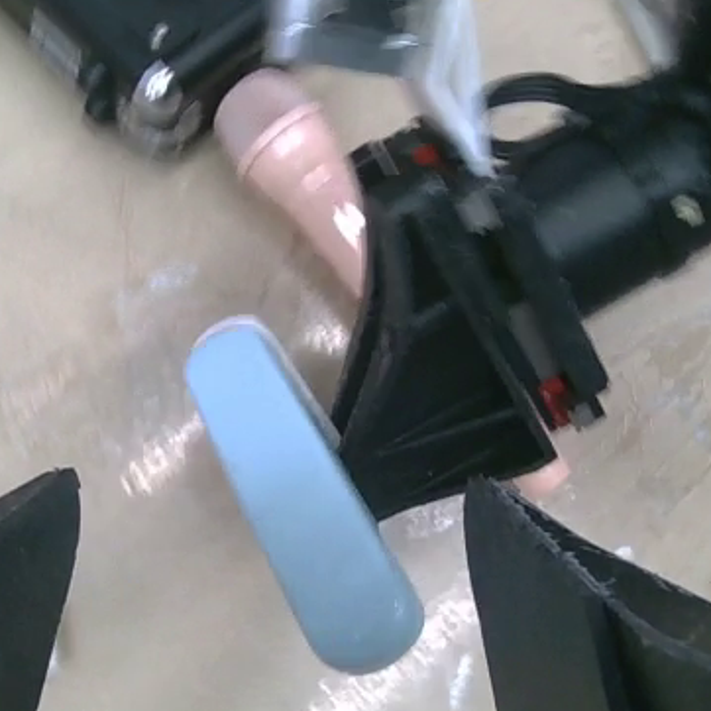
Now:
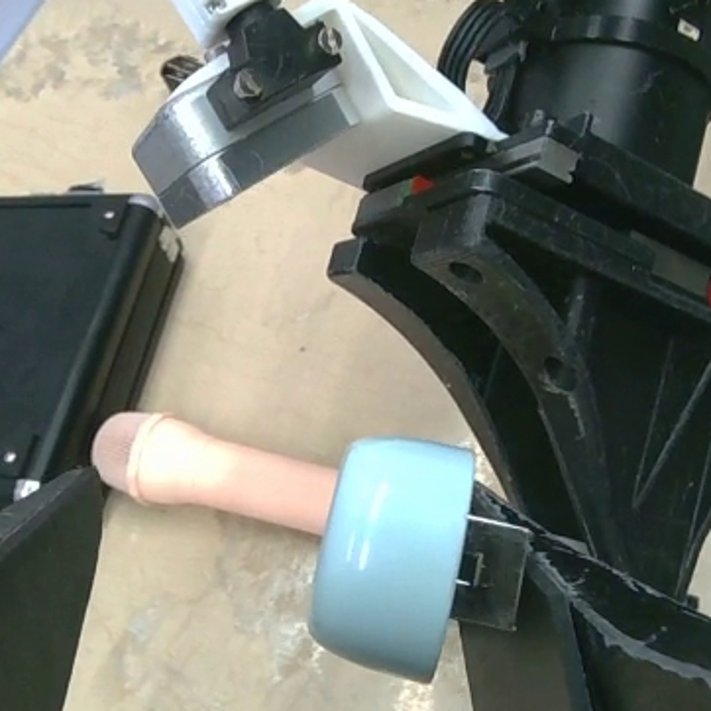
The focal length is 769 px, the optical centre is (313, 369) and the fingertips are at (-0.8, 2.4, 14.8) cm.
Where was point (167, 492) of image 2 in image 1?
[275, 186]
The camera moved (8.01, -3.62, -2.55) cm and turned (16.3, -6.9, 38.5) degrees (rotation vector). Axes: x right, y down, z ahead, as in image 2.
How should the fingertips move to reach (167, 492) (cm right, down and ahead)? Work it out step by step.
In image 1: (275, 186)
Lens distortion: small
Without the rotation = (275, 186) rotated by (-16.3, 6.9, -38.5) degrees = (329, 425)
Shift in x = 329 − 167 = 162 px
Pixels from centre = 329 − 313 = 16 px
Depth = (focal length × move right − pixels from centre × move ahead) / shift = (769 × 8.01 − 16 × (-2.55)) / 162 = (6159.69 − (-40.8)) / 162 = 6200.49 / 162 = 38.3 cm
Right of the camera = (x − centre x) × depth / focal length = (167 − 313) × 38.3 / 769 = -7.3 cm
Down from the camera = (y − centre y) × depth / focal length = (492 − 369) × 38.3 / 769 = 6.1 cm
Offset = (right, down, depth) − fingertips = (-7.3, 6.1, 38.3) − (-0.8, 2.4, 14.8) = (-6.5, 3.7, 23.5) cm
Between the fingers? no
